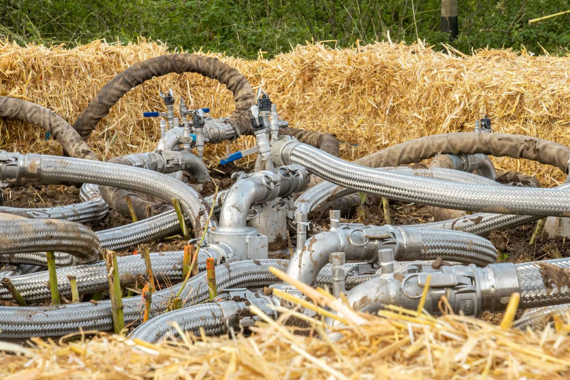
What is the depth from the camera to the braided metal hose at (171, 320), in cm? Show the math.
Edges: (131, 331), (228, 319)
Actual span parallel to the image plane: about 37.9 cm
Span in pixels = sqrt((228 - 131)^2 + (331 - 319)^2) = 98 px
Focal length: about 780 px
Depth = focal length * actual span / span in pixels = 780 * 37.9 / 98 = 301.7 cm
